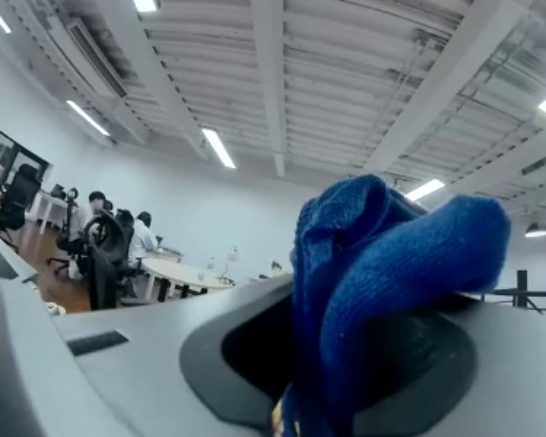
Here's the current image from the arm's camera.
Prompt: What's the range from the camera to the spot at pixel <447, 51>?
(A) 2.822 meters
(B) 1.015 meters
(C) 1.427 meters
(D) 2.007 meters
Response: B

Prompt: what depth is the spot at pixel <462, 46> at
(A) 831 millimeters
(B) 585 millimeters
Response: A

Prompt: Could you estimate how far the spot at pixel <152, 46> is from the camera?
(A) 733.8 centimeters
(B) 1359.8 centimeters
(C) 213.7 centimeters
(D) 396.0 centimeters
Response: C

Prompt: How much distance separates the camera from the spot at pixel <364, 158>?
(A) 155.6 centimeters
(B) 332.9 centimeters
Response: B

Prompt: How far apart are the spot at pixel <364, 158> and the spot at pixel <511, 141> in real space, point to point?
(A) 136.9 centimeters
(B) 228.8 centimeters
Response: B

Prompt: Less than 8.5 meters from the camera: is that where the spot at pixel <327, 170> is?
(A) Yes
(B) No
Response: A

